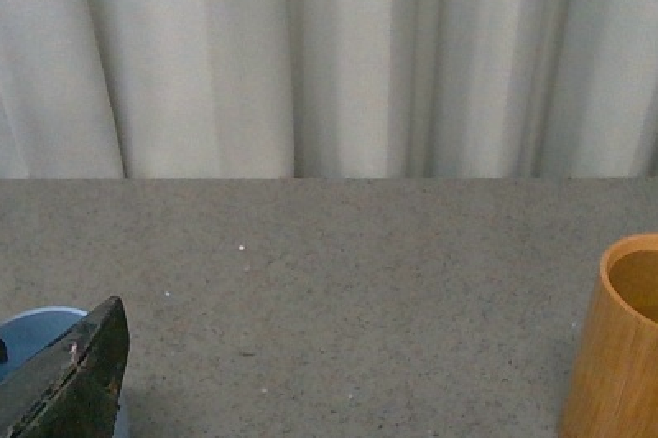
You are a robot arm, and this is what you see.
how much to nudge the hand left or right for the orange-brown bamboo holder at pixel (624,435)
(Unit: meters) Roughly 0.146m right.
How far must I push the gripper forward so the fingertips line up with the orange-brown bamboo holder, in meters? Around 0.150m to go.
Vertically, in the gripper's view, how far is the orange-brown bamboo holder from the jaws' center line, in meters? I'd say 0.224m down.
